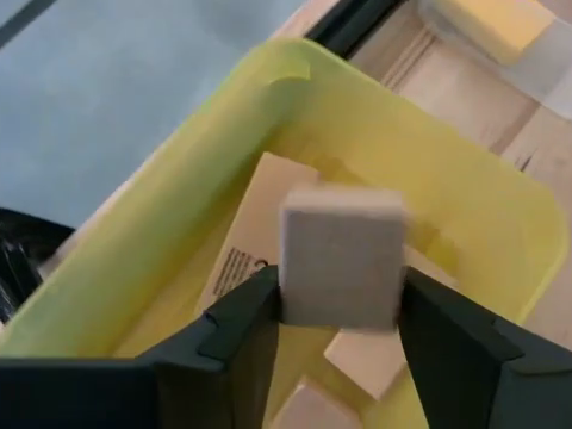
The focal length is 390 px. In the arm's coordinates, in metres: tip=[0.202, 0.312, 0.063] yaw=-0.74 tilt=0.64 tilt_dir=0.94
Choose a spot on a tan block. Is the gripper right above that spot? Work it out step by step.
Tan block: pixel (341, 265)
Going straight down, the gripper lands at: (344, 285)
Offset right in the picture ~ -0.001 m
Offset up in the picture ~ 0.002 m
Picture right, in the arm's axes = (cos(yaw), sin(yaw)) = (cos(-0.74), sin(-0.74)) = (0.738, -0.674)
Picture up, in the arm's axes = (-sin(yaw), cos(yaw)) = (0.674, 0.738)
Move = offset right * picture right + offset up * picture up = -0.001 * (0.738, -0.674) + 0.002 * (0.674, 0.738) = (0.001, 0.002) m
Goal = tip + move = (0.202, 0.312) + (0.001, 0.002) = (0.203, 0.314) m
Distance to move = sqrt(0.001**2 + 0.002**2) = 0.002 m
Lined up (within 0.02 m)? 0.002 < 0.02, so yes
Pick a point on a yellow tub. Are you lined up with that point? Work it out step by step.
Yellow tub: pixel (467, 179)
Going straight down, the gripper lands at: (344, 285)
Offset right in the picture ~ 0.045 m
Offset up in the picture ~ 0.041 m
Picture right, in the arm's axes = (cos(yaw), sin(yaw)) = (cos(-0.74), sin(-0.74)) = (0.738, -0.674)
Picture up, in the arm's axes = (-sin(yaw), cos(yaw)) = (0.674, 0.738)
Move = offset right * picture right + offset up * picture up = 0.045 * (0.738, -0.674) + 0.041 * (0.674, 0.738) = (0.061, 0.000) m
Goal = tip + move = (0.202, 0.312) + (0.061, 0.000) = (0.263, 0.312) m
Distance to move = sqrt(0.061**2 + 0.000**2) = 0.061 m
Lined up (within 0.02 m)? 0.061 >= 0.02, so no
